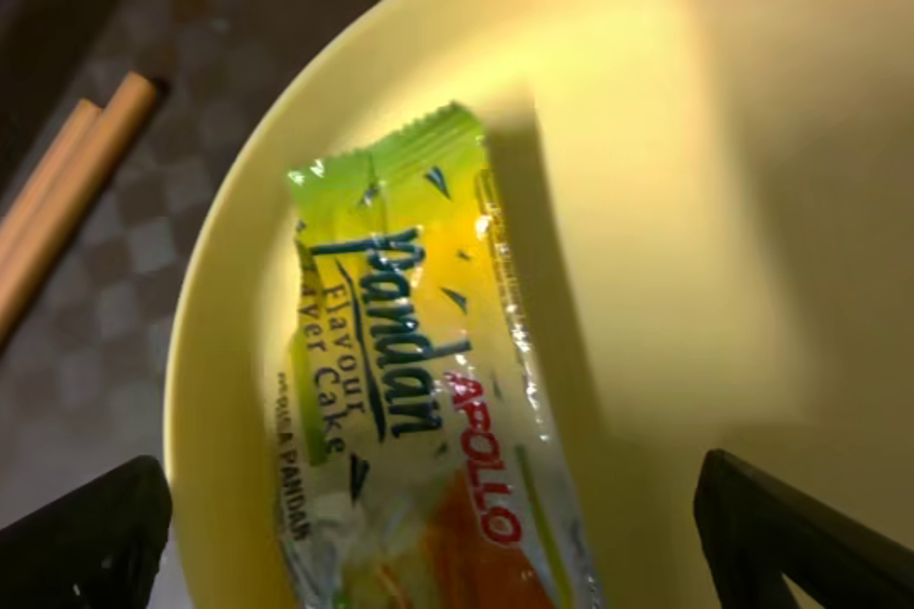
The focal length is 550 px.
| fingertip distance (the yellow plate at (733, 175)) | 0.09 meters |
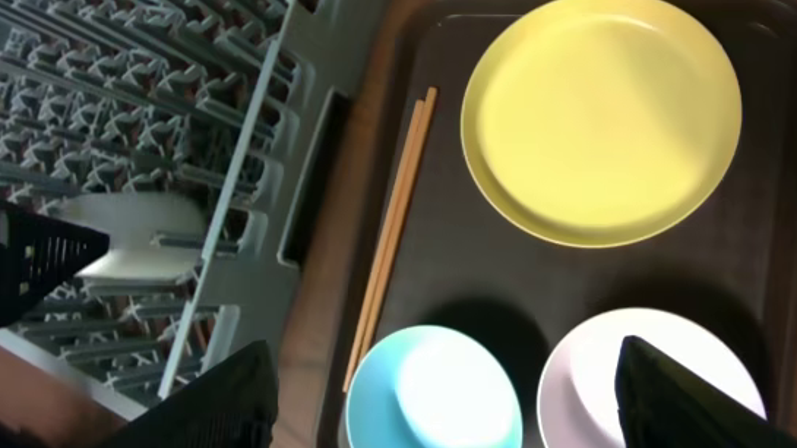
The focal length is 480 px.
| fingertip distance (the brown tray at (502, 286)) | 0.26 meters |
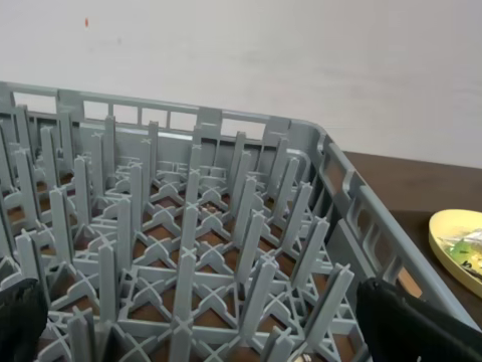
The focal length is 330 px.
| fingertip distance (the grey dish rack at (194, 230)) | 0.17 meters |
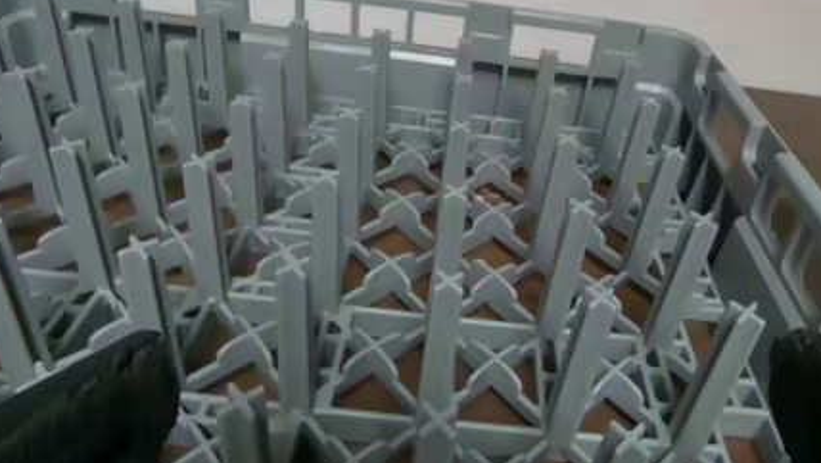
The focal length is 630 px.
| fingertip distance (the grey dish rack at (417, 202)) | 0.28 meters |
